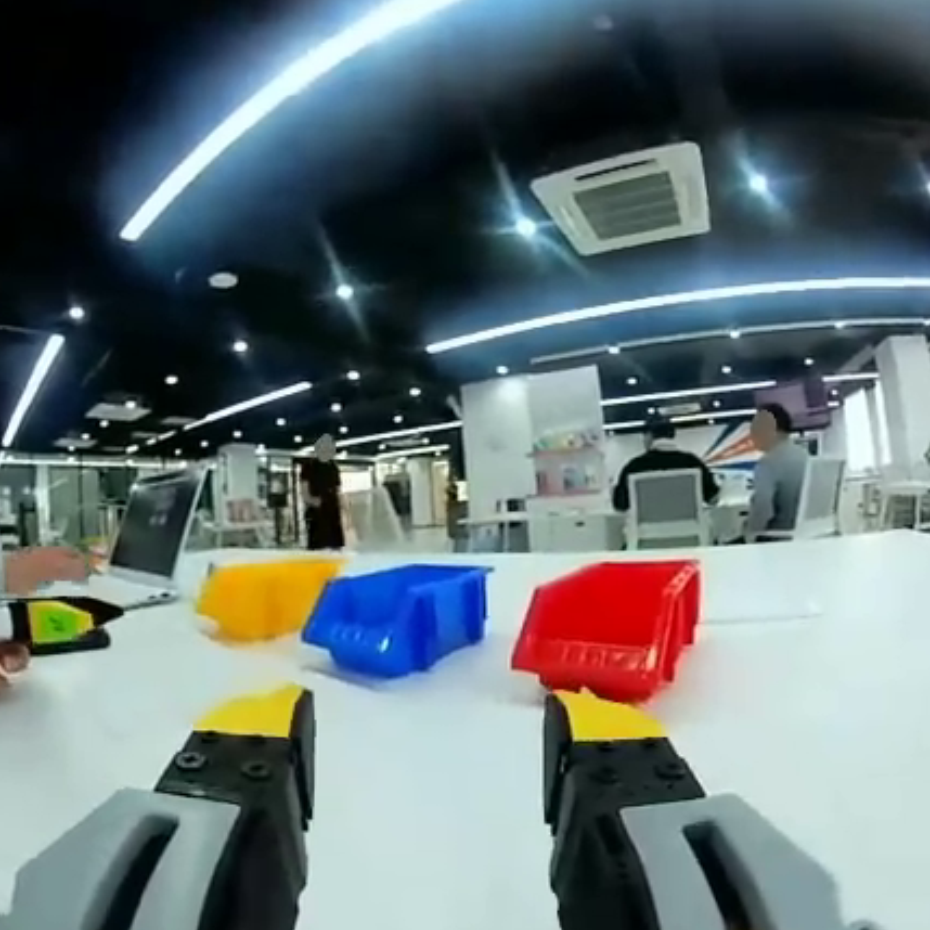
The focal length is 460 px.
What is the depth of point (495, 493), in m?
4.959
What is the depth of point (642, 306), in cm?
359.6
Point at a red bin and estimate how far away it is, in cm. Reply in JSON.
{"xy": [608, 629], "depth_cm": 40.1}
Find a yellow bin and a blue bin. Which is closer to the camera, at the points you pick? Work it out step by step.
Yellow bin: at (256, 601), depth ~ 48.6 cm
Blue bin: at (402, 634), depth ~ 36.2 cm
Compare the depths: 36.2 < 48.6
Answer: blue bin
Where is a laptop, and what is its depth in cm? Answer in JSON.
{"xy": [141, 579], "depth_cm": 73.7}
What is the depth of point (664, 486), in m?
2.389
